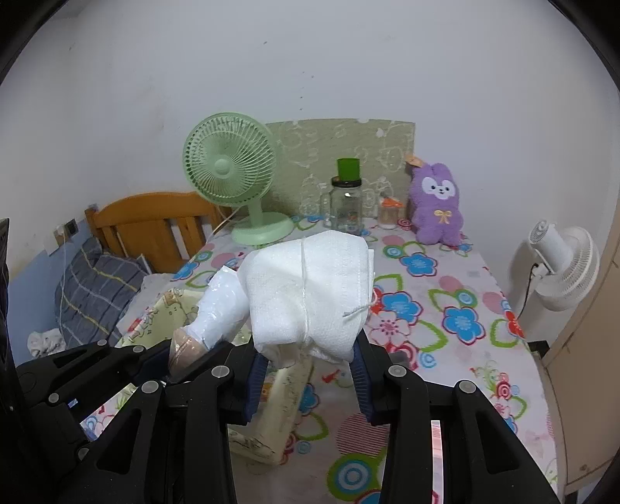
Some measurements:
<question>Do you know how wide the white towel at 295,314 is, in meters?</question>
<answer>0.056</answer>
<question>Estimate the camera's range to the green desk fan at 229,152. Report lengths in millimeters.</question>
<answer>420</answer>
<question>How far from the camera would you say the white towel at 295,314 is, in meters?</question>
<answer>0.096</answer>
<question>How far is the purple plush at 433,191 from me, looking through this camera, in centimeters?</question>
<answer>50.4</answer>
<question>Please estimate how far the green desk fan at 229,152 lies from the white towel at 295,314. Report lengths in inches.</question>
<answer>17.1</answer>
